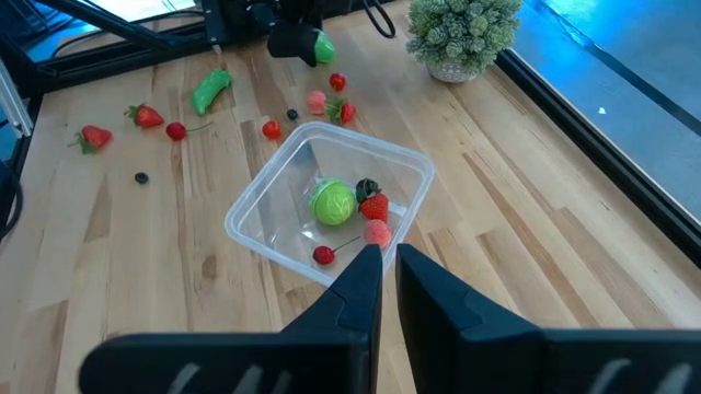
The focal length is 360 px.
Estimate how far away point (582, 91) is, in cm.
171.5
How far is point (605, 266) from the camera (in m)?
0.36
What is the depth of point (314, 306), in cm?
6.7
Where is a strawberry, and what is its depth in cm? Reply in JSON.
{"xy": [145, 115], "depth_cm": 53.0}
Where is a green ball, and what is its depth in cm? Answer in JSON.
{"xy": [332, 198], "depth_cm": 38.9}
